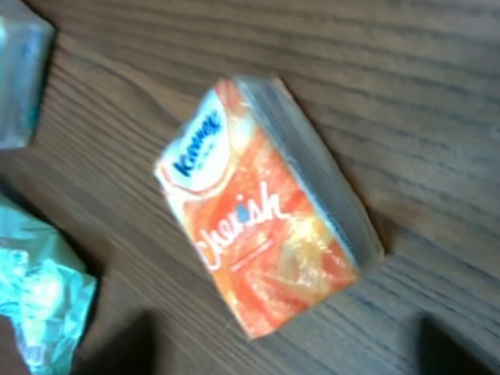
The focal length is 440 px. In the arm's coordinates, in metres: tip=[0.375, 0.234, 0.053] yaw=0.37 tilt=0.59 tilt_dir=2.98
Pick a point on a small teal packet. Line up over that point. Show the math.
Small teal packet: pixel (0, 255)
Spot straight below the gripper: (361, 275)
Offset right in the picture: about -0.202 m
Offset up in the picture: about -0.030 m (as if seen from straight overhead; perspective puts the point's pixel above the landing spot)
Picture right, in the arm's axes = (cos(yaw), sin(yaw)) = (cos(0.37), sin(0.37)) = (0.932, 0.362)
Picture up, in the arm's axes = (-sin(yaw), cos(yaw)) = (-0.362, 0.932)
Move = offset right * picture right + offset up * picture up = -0.202 * (0.932, 0.362) + (-0.030) * (-0.362, 0.932) = (-0.177, -0.101) m
New position = tip + move = (0.375, 0.234) + (-0.177, -0.101) = (0.198, 0.133) m
Distance to move = sqrt((-0.177)^2 + (-0.101)^2) = 0.204 m
Already lined up (within 0.02 m)? 0.204 >= 0.02, so no
